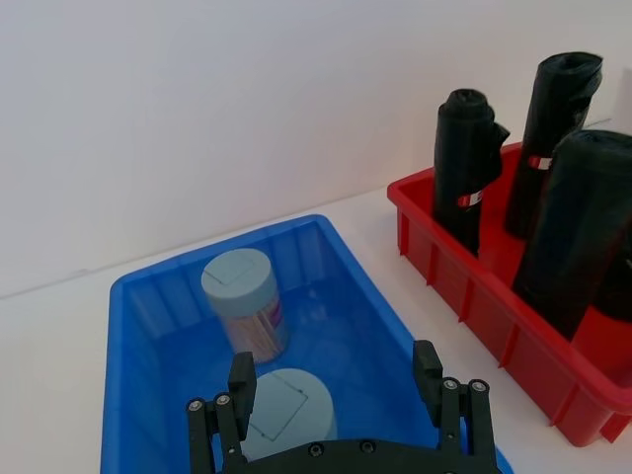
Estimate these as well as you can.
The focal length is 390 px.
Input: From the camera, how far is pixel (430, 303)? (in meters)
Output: Somewhere near 0.335 meters.
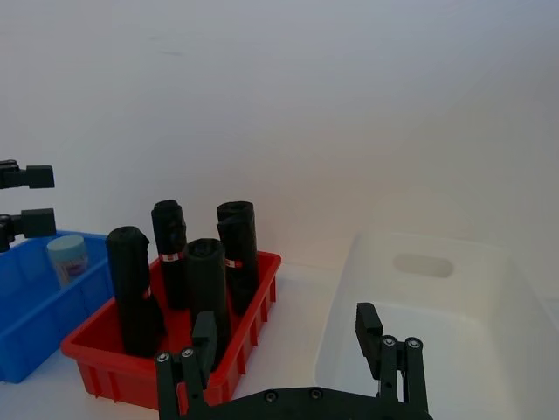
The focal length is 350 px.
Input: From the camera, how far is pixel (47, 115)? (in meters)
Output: Somewhere near 0.650 meters.
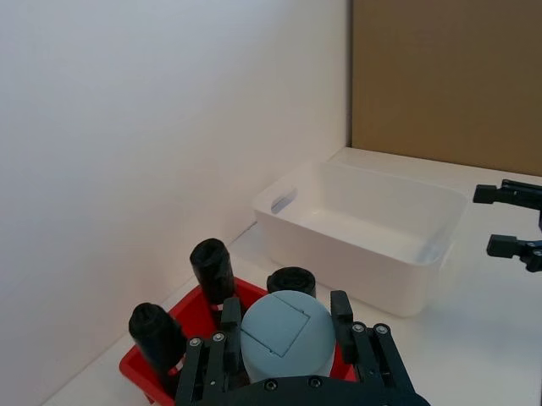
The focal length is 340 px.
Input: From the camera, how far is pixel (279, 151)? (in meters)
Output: Somewhere near 0.725 meters.
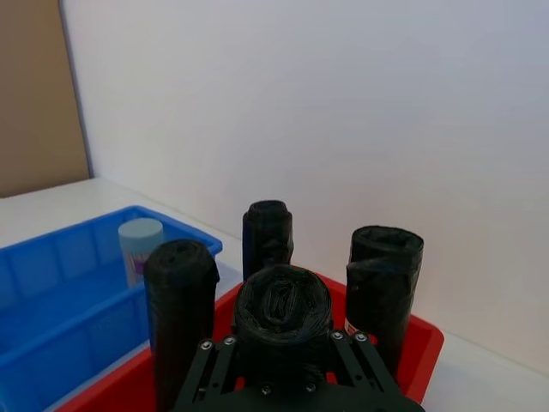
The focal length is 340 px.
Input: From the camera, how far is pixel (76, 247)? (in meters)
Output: Somewhere near 0.420 meters.
